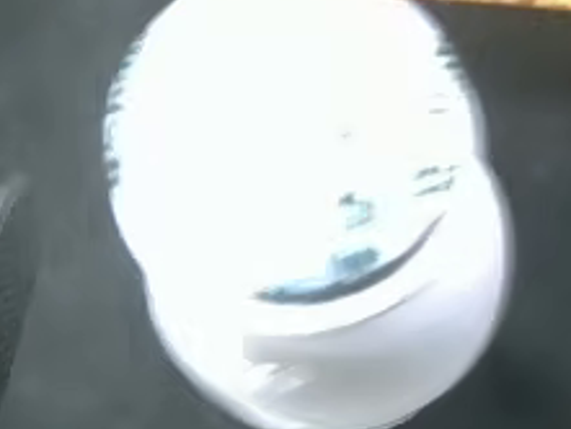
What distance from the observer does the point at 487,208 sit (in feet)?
0.359

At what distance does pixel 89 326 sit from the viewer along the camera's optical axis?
21.7cm

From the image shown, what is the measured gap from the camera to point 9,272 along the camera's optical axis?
116 millimetres

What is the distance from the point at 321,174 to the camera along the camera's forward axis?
0.069 metres

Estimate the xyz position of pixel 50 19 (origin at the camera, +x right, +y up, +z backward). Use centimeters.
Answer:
(-6.6, 5.5, -23.8)

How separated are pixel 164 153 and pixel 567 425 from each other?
0.157 metres

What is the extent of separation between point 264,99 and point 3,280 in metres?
0.059

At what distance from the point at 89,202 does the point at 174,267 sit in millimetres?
158

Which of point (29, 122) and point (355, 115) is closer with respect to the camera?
point (355, 115)

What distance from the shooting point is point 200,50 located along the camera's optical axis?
2.88 inches

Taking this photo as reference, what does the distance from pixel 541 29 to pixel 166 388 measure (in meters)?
0.133

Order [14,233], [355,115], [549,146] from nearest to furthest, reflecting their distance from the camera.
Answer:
[355,115], [14,233], [549,146]

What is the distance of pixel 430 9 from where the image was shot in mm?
225

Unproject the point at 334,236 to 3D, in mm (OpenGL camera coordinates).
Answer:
(4, -2, -68)

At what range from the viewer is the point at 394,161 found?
0.069 m

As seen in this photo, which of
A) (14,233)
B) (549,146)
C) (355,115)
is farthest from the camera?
(549,146)

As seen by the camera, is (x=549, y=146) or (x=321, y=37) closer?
(x=321, y=37)

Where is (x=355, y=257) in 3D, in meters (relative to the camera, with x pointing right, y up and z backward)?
(0.006, -0.004, -0.069)

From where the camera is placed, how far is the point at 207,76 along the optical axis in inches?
2.85

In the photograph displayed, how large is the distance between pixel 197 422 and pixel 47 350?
0.145 feet

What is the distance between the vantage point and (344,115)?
7.0 centimetres
